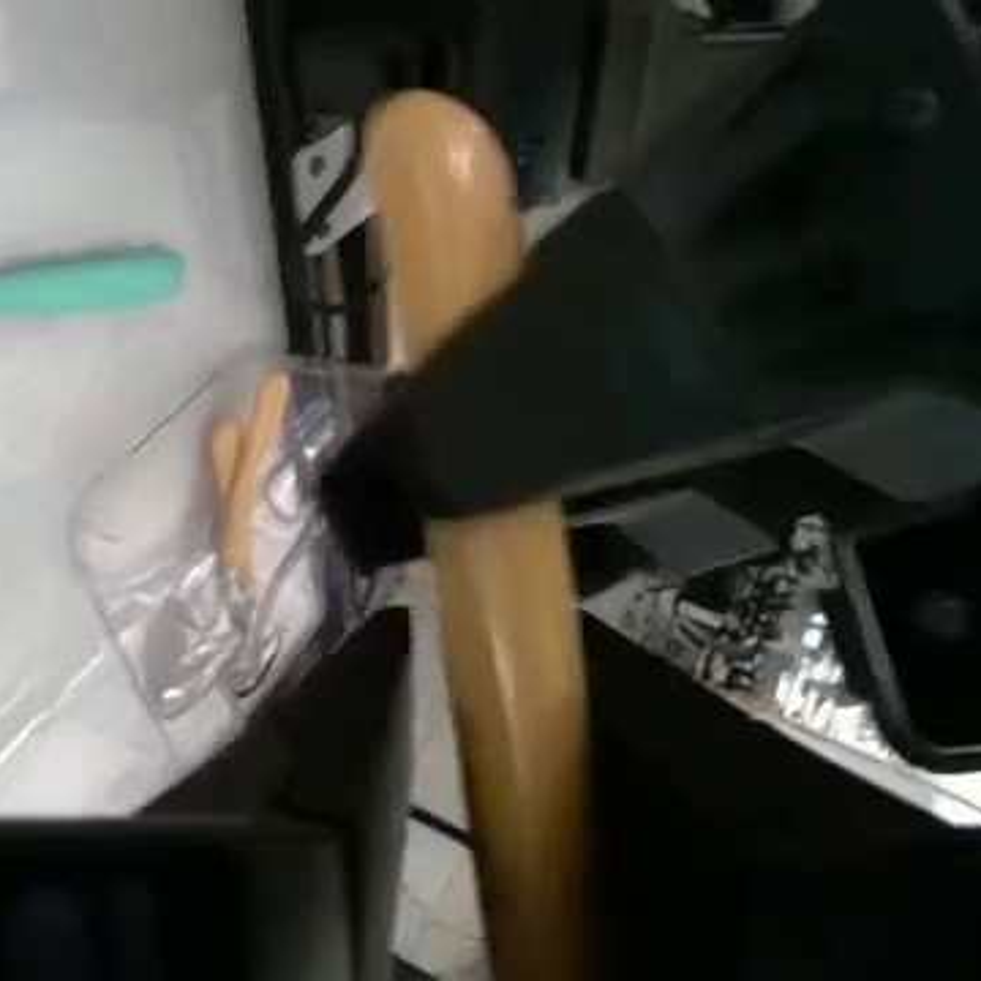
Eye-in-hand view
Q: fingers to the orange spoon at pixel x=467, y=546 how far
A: Roughly 0.8 inches.
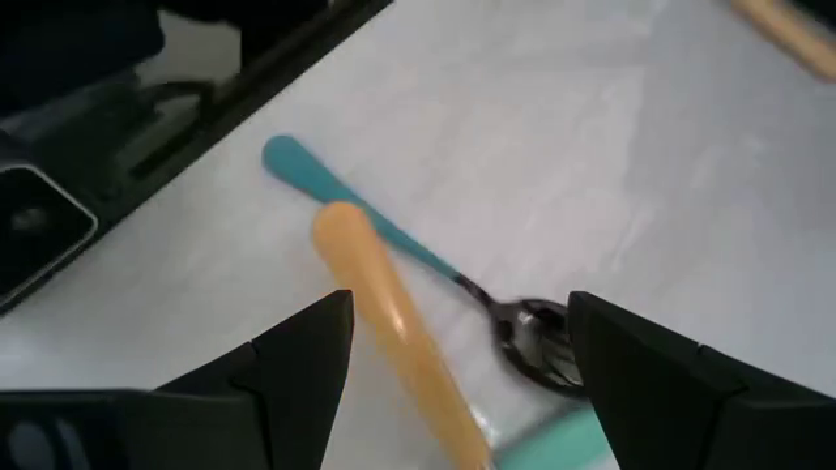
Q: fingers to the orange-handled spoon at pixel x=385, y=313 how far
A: Roughly 1.7 inches.
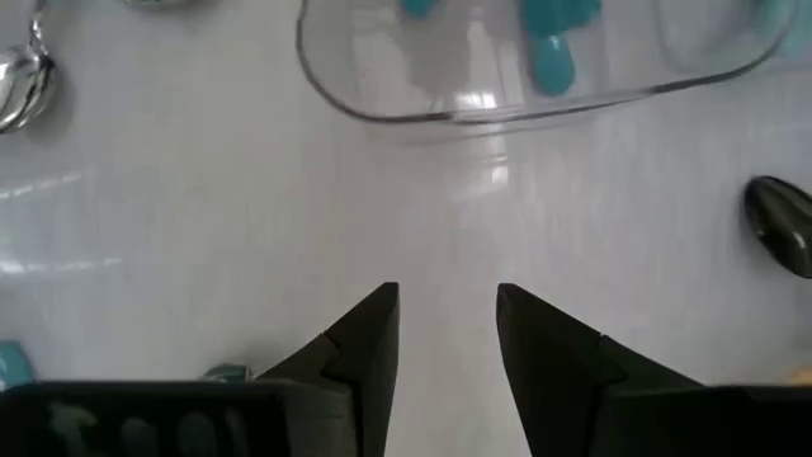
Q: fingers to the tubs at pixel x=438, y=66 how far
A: Roughly 7.1 inches.
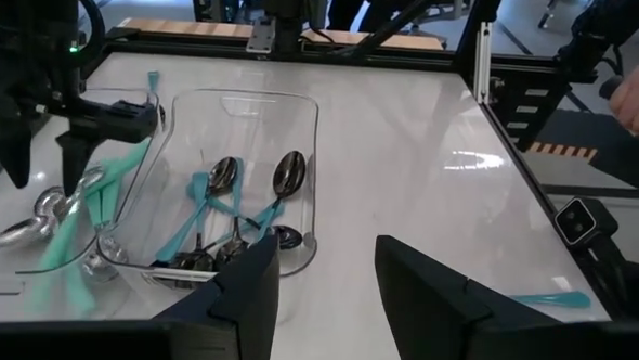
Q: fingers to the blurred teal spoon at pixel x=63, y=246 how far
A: Roughly 14.0 inches.
